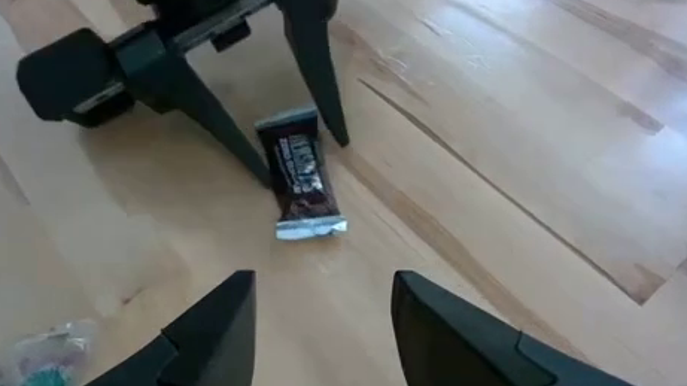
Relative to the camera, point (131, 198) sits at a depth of 230 mm.
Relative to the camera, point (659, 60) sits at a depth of 274 mm.
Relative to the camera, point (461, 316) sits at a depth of 82 mm.
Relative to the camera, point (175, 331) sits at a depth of 73 mm.
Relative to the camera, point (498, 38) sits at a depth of 283 mm.
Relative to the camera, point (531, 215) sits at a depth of 227 mm.
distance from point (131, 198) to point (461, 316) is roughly 193 mm
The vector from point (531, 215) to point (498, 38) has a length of 111 mm.
